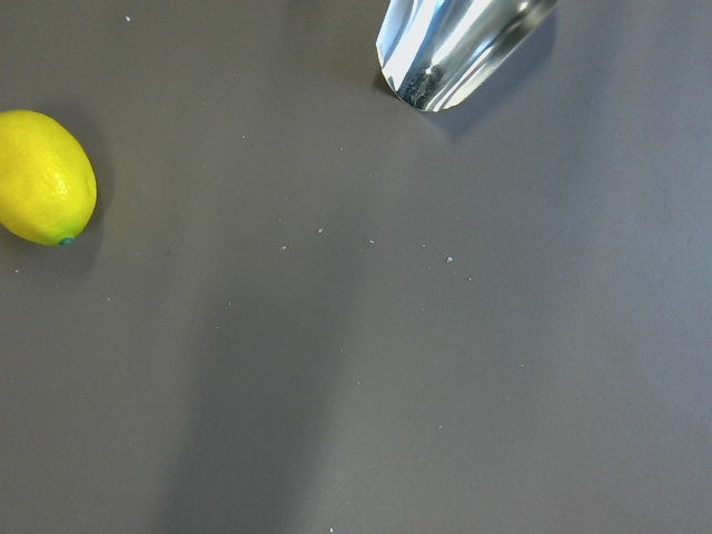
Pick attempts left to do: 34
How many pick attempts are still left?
There are 34 pick attempts left to do.
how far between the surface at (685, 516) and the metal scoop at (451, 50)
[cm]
32.7 cm.
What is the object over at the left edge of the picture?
It's a yellow lemon with a greenish tip.
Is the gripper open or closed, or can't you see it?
The gripper can't be clearly seen
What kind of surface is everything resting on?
It's a plain, dark grey surface with small pale specks scattered on it.
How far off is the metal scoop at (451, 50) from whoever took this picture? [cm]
32.6 cm.
